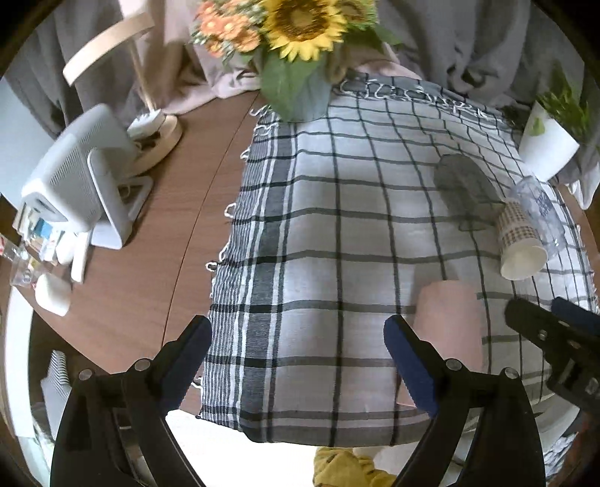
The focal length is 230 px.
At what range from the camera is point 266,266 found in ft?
0.786

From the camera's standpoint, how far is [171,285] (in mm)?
244

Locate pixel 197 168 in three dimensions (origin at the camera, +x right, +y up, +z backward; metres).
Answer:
(-0.161, 0.138, -0.330)

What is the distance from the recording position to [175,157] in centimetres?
35.5

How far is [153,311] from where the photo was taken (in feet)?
0.760

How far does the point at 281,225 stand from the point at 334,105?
290 mm

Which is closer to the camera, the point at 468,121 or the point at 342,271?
the point at 342,271

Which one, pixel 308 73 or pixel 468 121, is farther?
pixel 468 121

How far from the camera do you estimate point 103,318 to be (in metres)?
0.231

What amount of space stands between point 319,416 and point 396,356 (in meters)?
0.130

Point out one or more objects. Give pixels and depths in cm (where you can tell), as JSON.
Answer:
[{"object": "light wooden hoop-shaped lamp", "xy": [171, 138]}, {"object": "stand", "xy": [107, 193], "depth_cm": 21.2}, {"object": "round brown wood-grain table", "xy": [169, 232], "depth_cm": 27.9}]

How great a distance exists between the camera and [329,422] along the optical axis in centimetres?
16.8

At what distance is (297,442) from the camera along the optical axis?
6.36 inches

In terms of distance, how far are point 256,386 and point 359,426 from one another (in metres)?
0.105

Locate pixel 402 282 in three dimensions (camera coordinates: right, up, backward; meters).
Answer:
(0.109, -0.029, -0.219)

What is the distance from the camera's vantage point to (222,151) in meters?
0.341

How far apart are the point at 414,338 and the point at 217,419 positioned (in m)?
0.203

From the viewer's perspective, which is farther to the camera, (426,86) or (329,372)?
(426,86)
